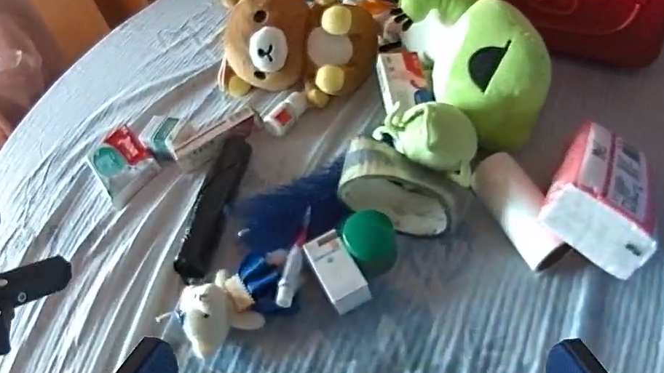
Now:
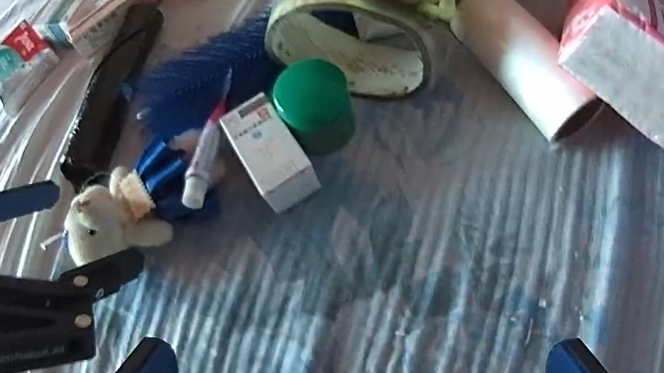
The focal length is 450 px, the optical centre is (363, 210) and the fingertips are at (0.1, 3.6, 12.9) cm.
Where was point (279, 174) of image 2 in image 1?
[345, 289]
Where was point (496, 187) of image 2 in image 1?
[493, 302]
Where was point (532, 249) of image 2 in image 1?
[515, 346]
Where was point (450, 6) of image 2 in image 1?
[467, 175]
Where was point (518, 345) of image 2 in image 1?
out of view
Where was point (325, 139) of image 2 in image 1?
[376, 266]
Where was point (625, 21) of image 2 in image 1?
[582, 193]
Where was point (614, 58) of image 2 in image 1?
[576, 217]
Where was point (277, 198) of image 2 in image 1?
[341, 305]
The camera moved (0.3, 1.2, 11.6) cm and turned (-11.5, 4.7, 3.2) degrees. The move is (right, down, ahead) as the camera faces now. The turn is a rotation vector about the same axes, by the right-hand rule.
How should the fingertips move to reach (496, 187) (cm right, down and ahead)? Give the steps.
Match in image 1: (493, 302)
Lens distortion: too large to triangulate
Depth ≈ 24.5 cm
Right of the camera ≈ 7.5 cm
Down from the camera ≈ -1.3 cm
From the fingertips = (right, down, depth) - fingertips = (7.5, -1.3, 24.5) - (0.1, 3.6, 12.9) = (7.4, -4.9, 11.6) cm
Between the fingers? no
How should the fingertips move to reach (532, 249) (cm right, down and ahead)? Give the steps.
Match in image 1: (515, 346)
Lens distortion: too large to triangulate
Depth ≈ 23.1 cm
Right of the camera ≈ 9.2 cm
Down from the camera ≈ 2.1 cm
From the fingertips = (right, down, depth) - fingertips = (9.2, 2.1, 23.1) - (0.1, 3.6, 12.9) = (9.1, -1.5, 10.2) cm
Between the fingers? no
